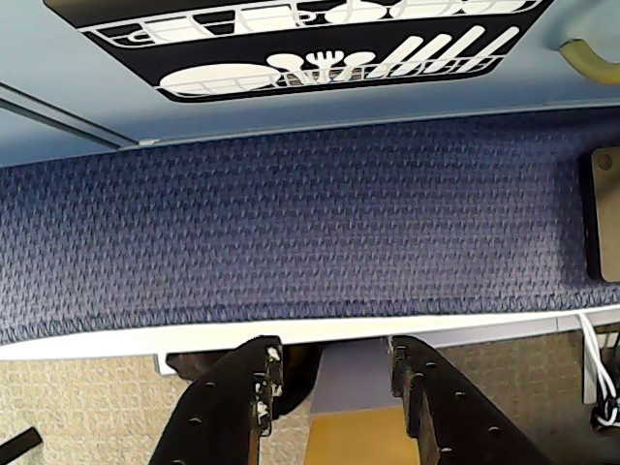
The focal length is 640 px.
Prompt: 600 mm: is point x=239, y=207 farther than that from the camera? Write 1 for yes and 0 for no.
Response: 0

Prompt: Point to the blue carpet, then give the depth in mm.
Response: x=291, y=223, 230 mm

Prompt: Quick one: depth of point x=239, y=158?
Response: 227 mm

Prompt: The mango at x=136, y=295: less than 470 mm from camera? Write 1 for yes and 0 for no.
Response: I don't see the mango anywhere in the frame.

